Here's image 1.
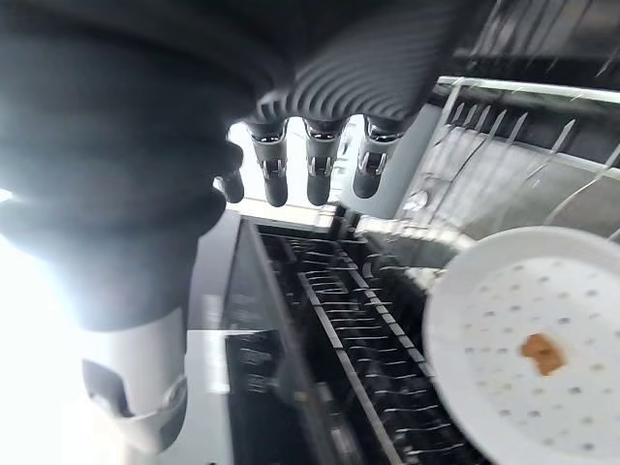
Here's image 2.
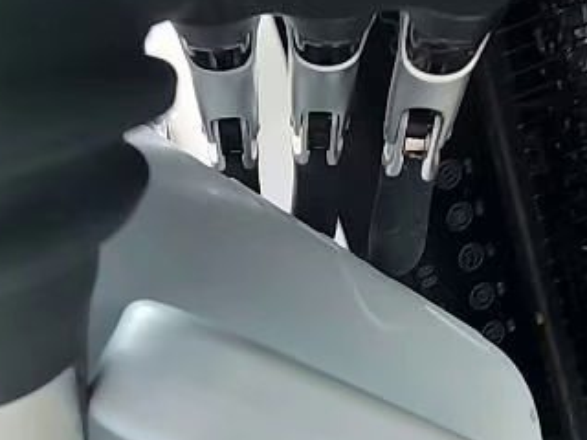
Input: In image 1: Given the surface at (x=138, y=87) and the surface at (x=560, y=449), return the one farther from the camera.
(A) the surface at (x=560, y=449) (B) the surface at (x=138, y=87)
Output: A
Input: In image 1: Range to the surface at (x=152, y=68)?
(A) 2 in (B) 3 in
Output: A
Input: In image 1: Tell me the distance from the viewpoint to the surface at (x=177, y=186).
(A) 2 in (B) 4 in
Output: A
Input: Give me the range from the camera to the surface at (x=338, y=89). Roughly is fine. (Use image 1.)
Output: 3 in
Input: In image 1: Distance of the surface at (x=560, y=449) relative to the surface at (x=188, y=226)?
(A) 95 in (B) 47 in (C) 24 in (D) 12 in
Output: D
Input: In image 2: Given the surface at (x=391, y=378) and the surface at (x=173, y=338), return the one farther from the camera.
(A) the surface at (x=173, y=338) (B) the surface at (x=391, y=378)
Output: B
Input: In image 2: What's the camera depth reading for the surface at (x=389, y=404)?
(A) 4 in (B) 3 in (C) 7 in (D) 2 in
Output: A
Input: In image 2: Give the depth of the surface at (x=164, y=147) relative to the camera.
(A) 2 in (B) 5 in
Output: B
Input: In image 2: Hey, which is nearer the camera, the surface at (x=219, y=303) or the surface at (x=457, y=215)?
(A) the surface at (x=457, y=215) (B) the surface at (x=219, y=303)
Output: B
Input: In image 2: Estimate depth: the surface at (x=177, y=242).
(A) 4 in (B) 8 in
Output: A
